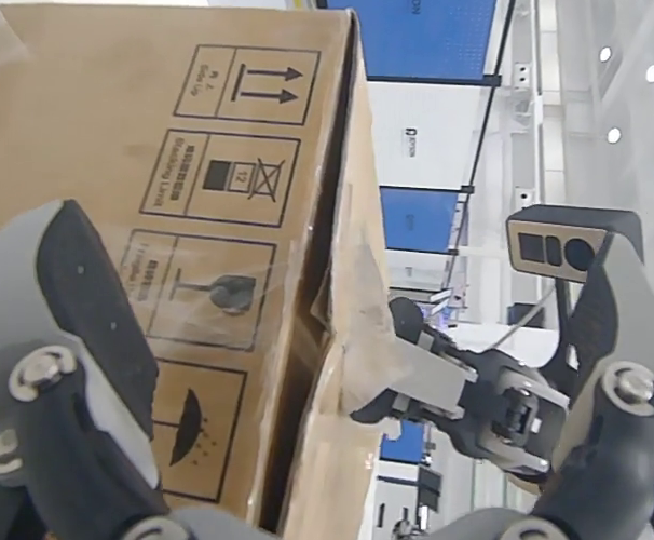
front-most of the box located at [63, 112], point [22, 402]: Point [22, 402].
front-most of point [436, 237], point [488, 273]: Point [436, 237].
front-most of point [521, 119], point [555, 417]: Point [555, 417].
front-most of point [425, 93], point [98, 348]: Point [98, 348].
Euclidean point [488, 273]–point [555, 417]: 6.8 m.
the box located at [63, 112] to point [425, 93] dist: 3.2 m.
